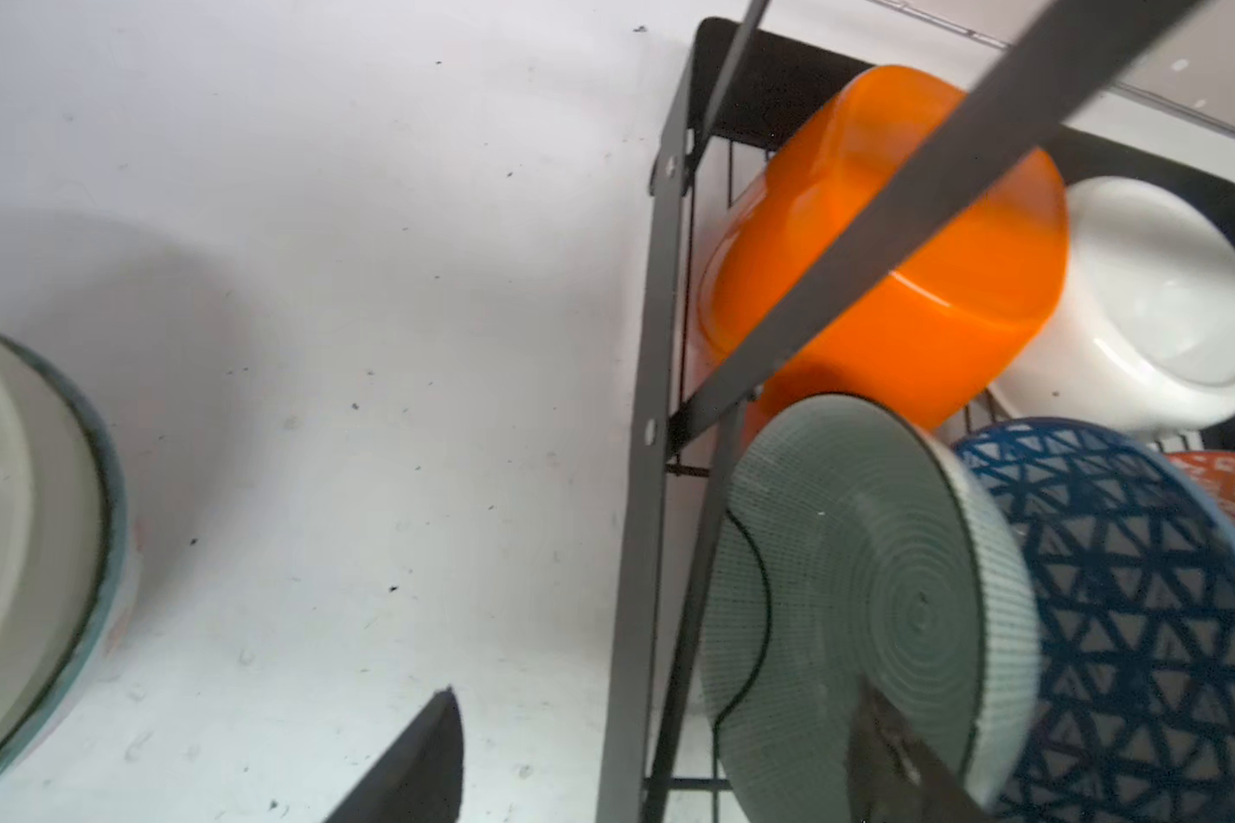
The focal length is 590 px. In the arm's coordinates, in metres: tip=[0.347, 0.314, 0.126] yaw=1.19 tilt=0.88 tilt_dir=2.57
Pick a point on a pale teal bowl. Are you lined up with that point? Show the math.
Pale teal bowl: pixel (839, 592)
Going straight down, the gripper lands at: (577, 678)
Offset right in the image ≈ 0.071 m
Offset up in the image ≈ 0.023 m
Image right, in the arm's axes = (cos(yaw), sin(yaw)) = (cos(1.19), sin(1.19)) = (0.372, 0.928)
Image up, in the arm's axes = (-sin(yaw), cos(yaw)) = (-0.928, 0.372)
Move = offset right * image right + offset up * image up = 0.071 * (0.372, 0.928) + 0.023 * (-0.928, 0.372) = (0.005, 0.074) m
Goal = tip + move = (0.347, 0.314) + (0.005, 0.074) = (0.352, 0.388) m
Length of the move = sqrt(0.005^2 + 0.074^2) = 0.074 m
Lined up (within 0.02 m)? 0.074 >= 0.02, so no
